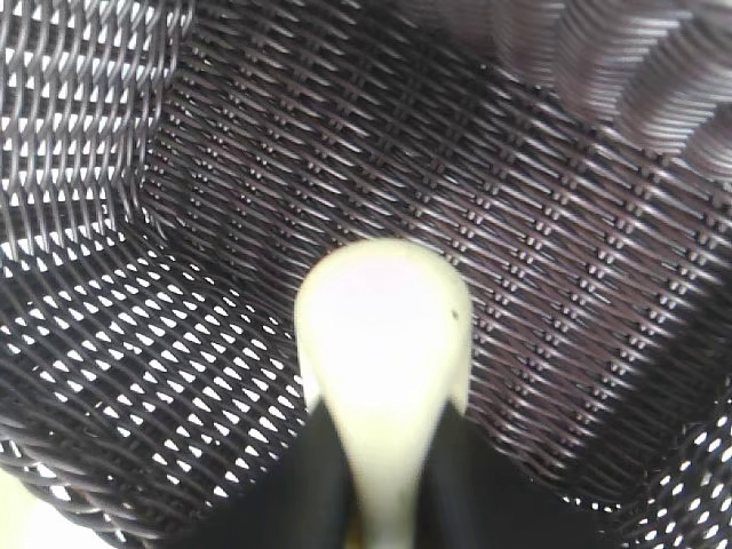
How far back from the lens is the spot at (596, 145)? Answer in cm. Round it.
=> The camera is 19 centimeters from the spot at (596, 145).
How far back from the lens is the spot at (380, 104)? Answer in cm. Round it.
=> The camera is 20 centimeters from the spot at (380, 104).
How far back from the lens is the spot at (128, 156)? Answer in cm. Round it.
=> The camera is 22 centimeters from the spot at (128, 156).
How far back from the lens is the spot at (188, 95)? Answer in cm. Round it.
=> The camera is 22 centimeters from the spot at (188, 95).
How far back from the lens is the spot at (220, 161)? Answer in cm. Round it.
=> The camera is 22 centimeters from the spot at (220, 161).
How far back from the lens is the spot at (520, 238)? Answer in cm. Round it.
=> The camera is 20 centimeters from the spot at (520, 238).
